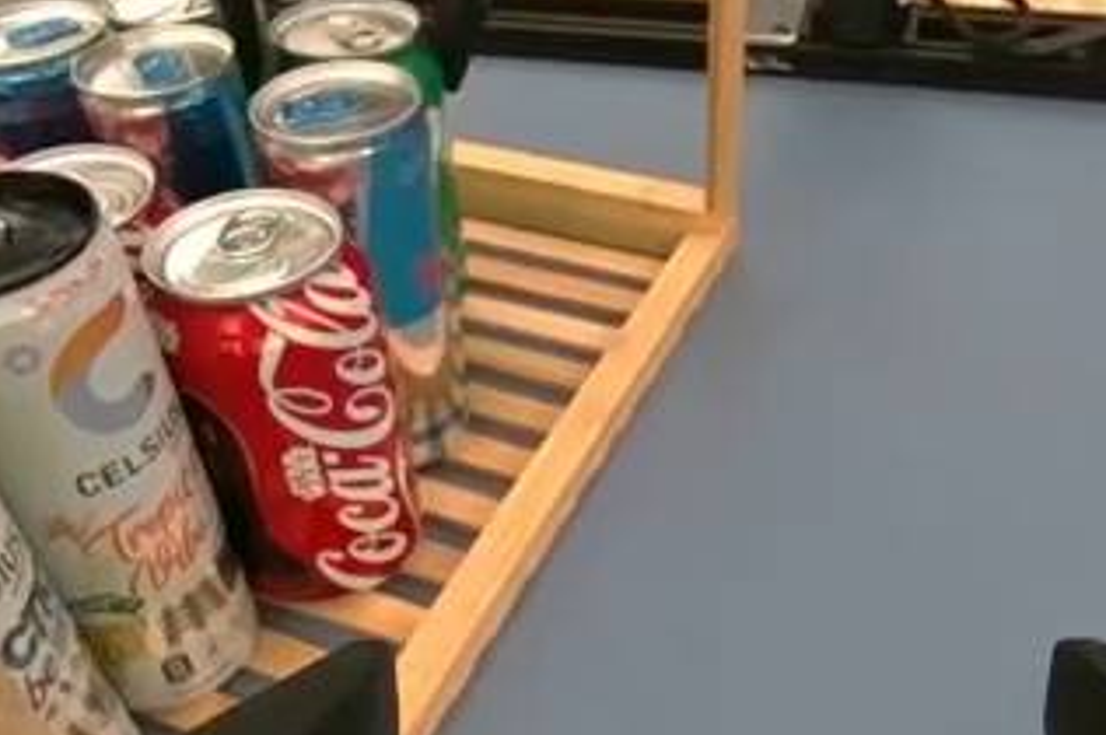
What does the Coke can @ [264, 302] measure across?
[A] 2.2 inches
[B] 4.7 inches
[A] 2.2 inches
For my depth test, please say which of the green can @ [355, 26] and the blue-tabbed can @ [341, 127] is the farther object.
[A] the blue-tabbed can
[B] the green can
[B] the green can
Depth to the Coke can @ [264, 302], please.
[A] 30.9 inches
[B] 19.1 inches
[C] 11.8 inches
[C] 11.8 inches
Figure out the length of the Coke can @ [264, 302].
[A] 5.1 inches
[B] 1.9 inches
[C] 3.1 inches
[A] 5.1 inches
